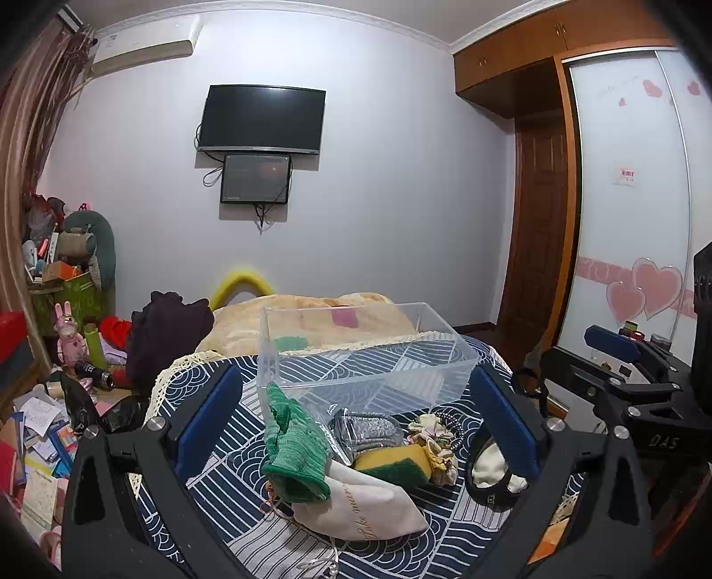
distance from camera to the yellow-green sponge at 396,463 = 18.7 cm
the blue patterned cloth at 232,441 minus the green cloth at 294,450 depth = 8.2 cm
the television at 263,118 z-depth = 128.6 cm
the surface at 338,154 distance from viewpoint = 155.5 cm
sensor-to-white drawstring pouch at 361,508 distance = 14.9 cm
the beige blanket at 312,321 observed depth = 39.3 cm
